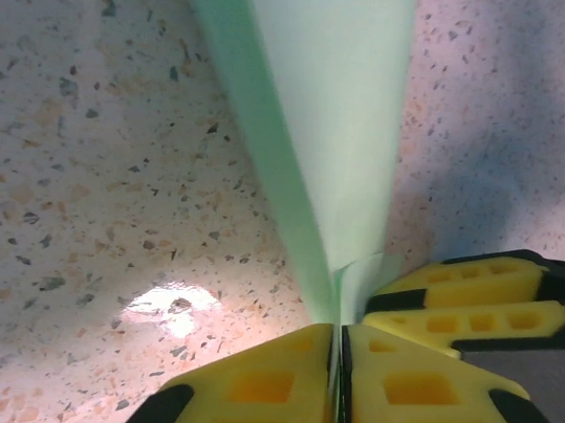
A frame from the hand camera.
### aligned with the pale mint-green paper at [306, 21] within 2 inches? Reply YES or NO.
NO

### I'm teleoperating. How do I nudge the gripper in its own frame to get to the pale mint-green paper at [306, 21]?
left by 0.4 inches / up by 2.6 inches / forward by 1.6 inches

